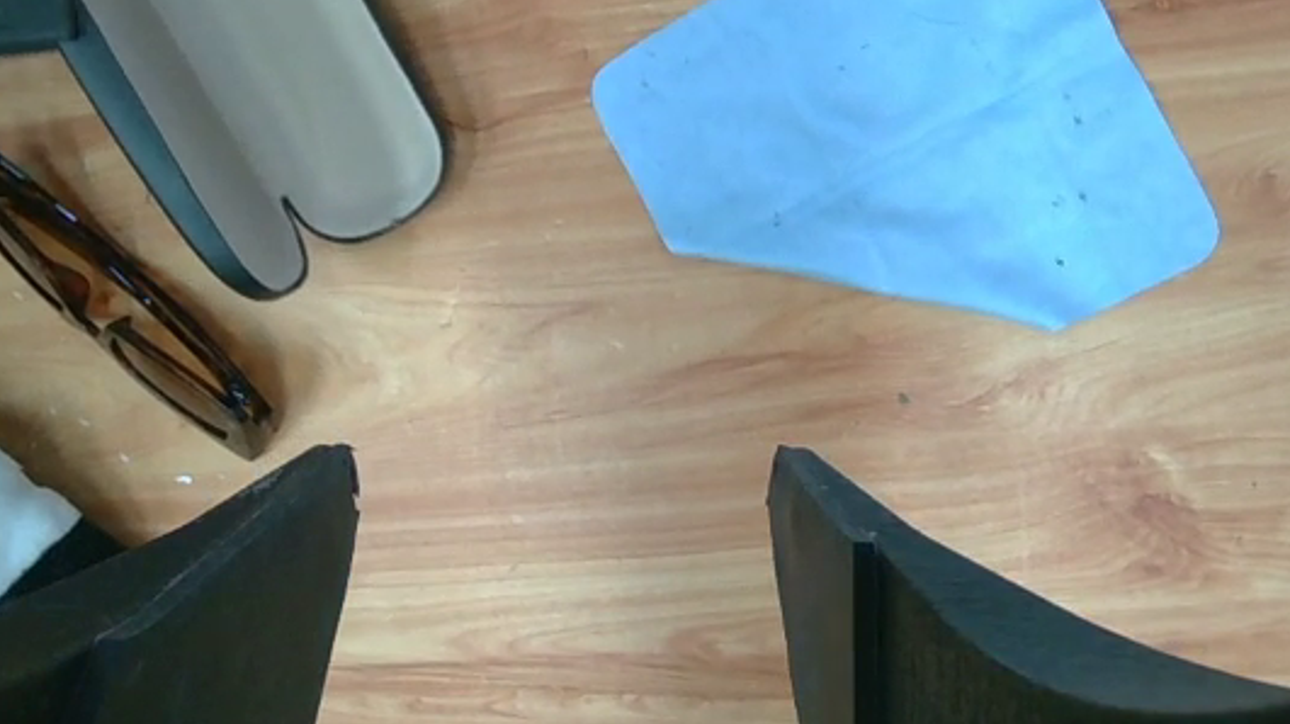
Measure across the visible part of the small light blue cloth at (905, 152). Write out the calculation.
Physical span ≈ 12.9 cm
Opposite edges: (712, 258), (1117, 37)
Span in the image = √((1117 − 712)² + (258 − 37)²) = 461 px
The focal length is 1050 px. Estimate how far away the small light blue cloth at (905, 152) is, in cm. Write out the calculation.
Distance from the camera = focal length × physical span ÷ span in the image = 1050 × 12.9 ÷ 461 = 29.4 cm
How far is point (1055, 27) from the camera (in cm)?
29.3
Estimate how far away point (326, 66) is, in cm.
32.4
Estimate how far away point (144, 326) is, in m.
0.37
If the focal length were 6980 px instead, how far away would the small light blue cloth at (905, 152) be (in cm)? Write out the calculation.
Distance from the camera = focal length × physical span ÷ span in the image = 6980 × 12.9 ÷ 461 = 195.3 cm
